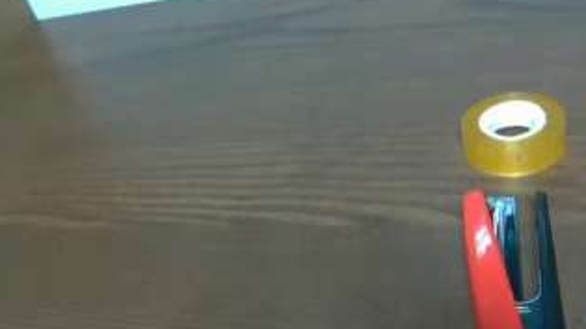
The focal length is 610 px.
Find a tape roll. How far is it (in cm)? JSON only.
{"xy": [514, 123], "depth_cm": 34.2}
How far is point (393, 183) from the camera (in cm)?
35.2
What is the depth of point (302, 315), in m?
0.297
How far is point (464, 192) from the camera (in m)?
0.331
